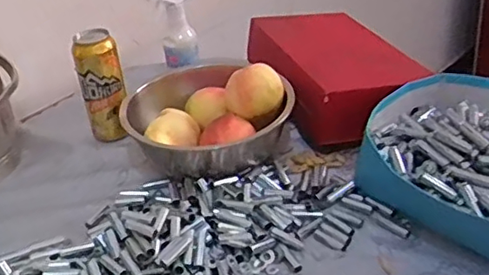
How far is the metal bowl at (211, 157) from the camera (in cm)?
79.1
